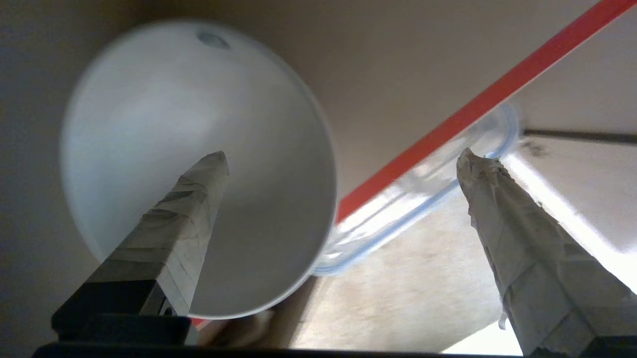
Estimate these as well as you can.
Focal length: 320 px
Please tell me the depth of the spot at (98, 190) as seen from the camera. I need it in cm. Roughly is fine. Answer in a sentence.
The distance from the camera to the spot at (98, 190) comes out to 15 cm.

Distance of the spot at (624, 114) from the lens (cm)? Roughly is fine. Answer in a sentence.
The camera sees the spot at (624, 114) at a depth of 23 cm.

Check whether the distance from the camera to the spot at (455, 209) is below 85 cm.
yes

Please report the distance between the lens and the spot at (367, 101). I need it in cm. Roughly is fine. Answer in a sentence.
The depth of the spot at (367, 101) is 17 cm.

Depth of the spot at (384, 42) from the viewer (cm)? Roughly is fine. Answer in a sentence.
From the lens, the spot at (384, 42) is about 16 cm away.

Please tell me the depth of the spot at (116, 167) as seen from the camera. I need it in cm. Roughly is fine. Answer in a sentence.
In camera coordinates, the spot at (116, 167) has a depth of 16 cm.

